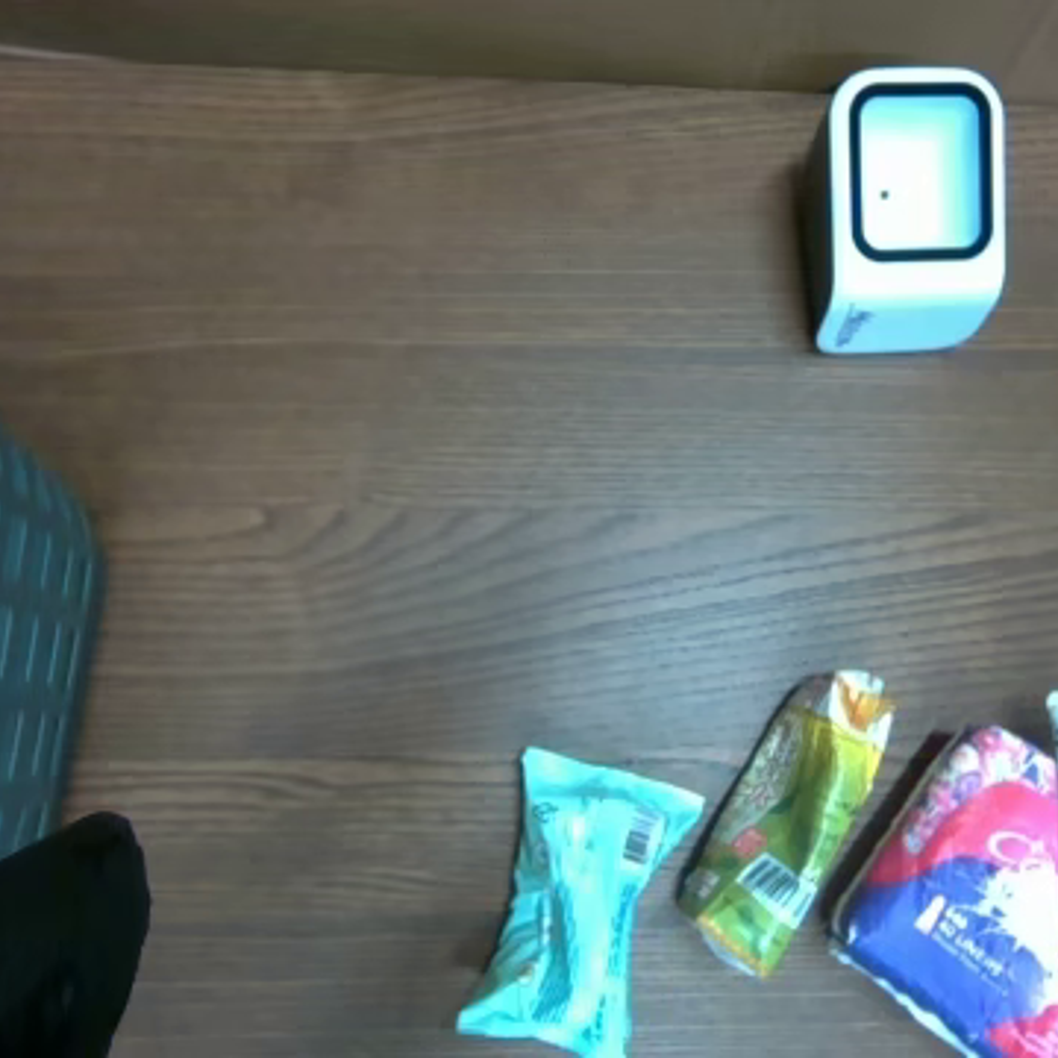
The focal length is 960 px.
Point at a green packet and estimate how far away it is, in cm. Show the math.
Position in the image: (774, 847)
Endpoints: (718, 954), (860, 670)
Apparent size = √((860 − 718)² + (954 − 670)²) = 318 px
True size ≈ 13.7 cm
Depth = focal length × true size ÷ apparent size = 960 × 13.7 ÷ 318 = 41.4 cm
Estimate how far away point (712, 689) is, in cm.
47.9
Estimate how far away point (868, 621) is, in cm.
49.4
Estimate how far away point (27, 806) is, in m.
0.389
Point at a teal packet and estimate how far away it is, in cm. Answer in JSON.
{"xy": [609, 821], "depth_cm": 43.1}
